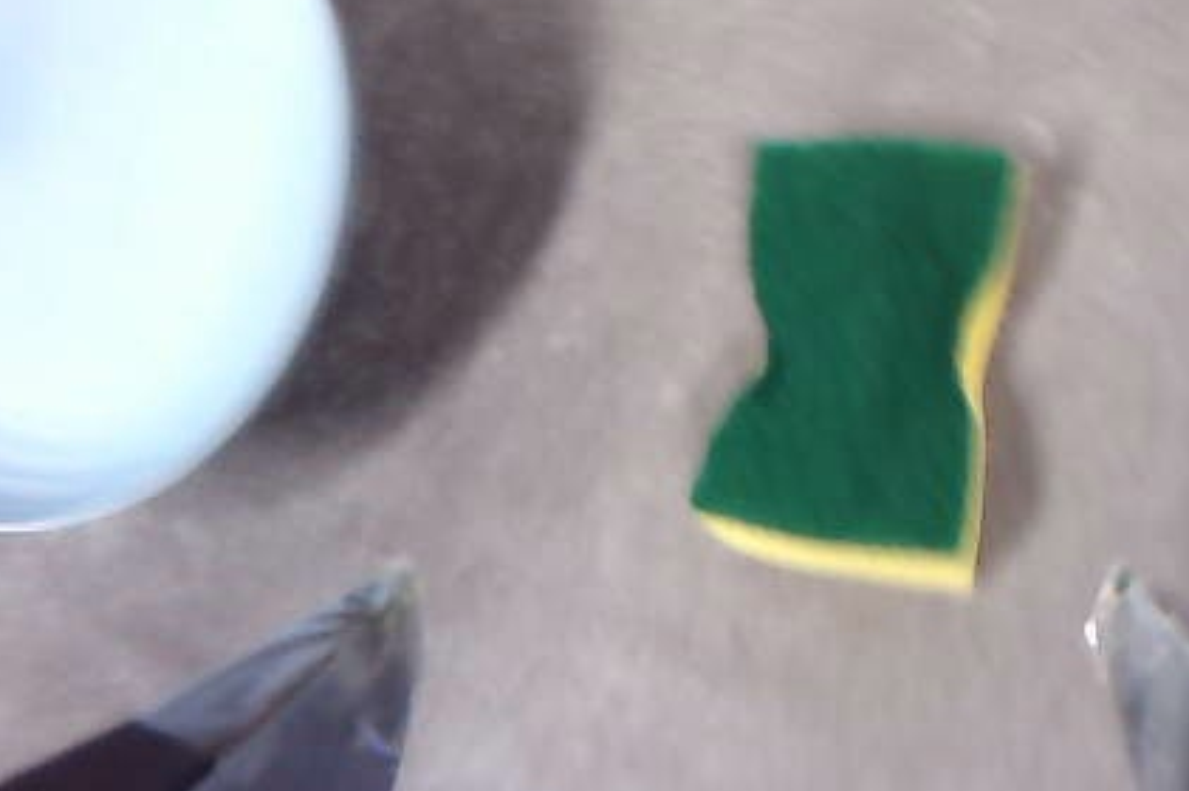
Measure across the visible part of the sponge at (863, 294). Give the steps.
Real size ~ 10.7 cm
Edges: (829, 573), (883, 135)
Size in pixels = sqrt((883 - 829)**2 + (573 - 135)**2) = 441 px
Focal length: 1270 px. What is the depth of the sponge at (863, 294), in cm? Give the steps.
Distance from the camera = focal length * real size / size in pixels = 1270 * 10.7 / 441 = 30.8 cm
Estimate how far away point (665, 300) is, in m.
0.353
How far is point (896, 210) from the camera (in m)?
0.299
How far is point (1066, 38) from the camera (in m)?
0.339
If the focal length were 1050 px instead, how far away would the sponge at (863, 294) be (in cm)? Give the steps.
Distance from the camera = focal length * real size / size in pixels = 1050 * 10.7 / 441 = 25.5 cm
